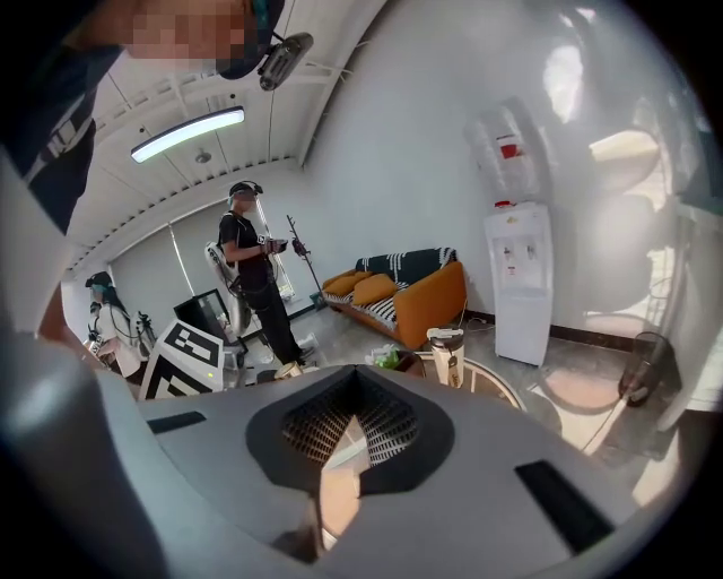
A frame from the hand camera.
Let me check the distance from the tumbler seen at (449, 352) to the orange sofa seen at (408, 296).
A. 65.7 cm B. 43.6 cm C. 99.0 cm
A
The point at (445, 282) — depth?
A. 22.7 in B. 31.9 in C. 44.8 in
C
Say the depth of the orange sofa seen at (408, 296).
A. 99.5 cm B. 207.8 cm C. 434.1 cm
A
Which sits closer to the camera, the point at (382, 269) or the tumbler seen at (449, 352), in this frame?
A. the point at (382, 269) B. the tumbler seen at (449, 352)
B
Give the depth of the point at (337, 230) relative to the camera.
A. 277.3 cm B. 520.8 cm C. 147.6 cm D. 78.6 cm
A
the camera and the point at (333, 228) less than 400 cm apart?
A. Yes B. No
A
